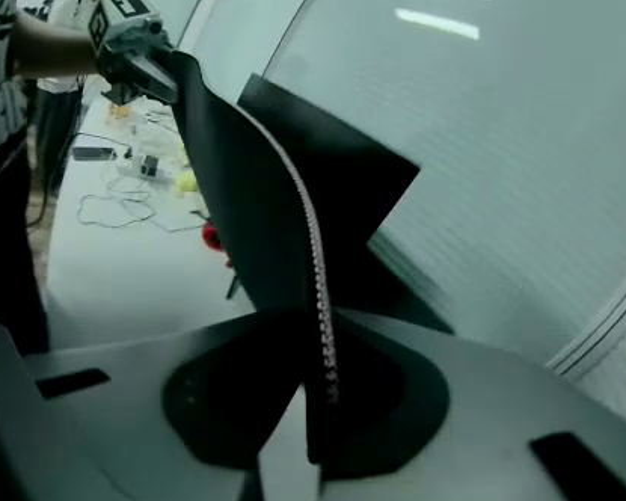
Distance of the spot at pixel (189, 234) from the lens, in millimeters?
606 mm.
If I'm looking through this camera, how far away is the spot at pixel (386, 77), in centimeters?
45 cm.
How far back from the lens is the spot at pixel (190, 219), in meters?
0.64 m.
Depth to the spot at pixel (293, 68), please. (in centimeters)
65 cm.
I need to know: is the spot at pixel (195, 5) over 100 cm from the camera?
Yes.
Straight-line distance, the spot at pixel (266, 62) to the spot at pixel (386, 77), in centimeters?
59 cm.
